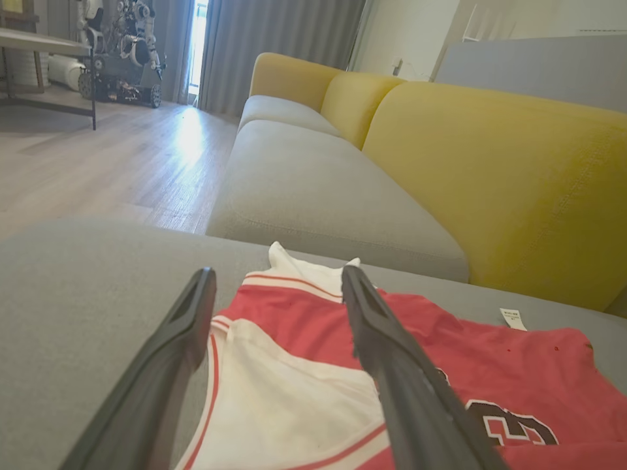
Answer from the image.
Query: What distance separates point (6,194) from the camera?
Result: 986 millimeters
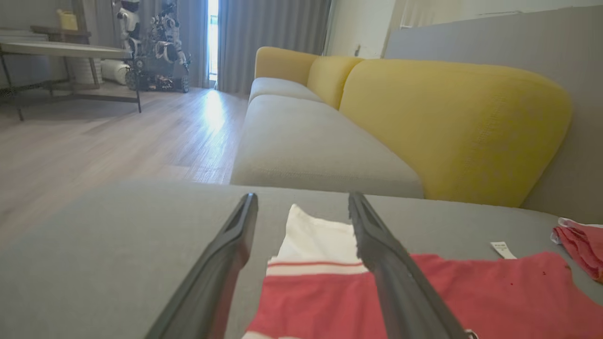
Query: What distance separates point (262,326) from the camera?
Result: 195 millimeters
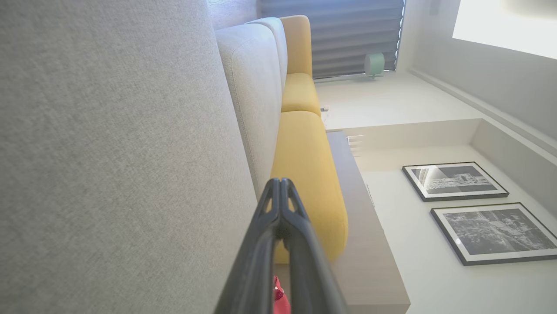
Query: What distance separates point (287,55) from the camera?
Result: 2595 millimeters
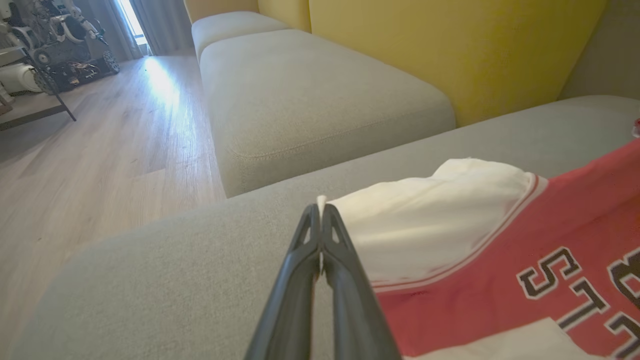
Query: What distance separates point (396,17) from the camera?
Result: 711 millimeters
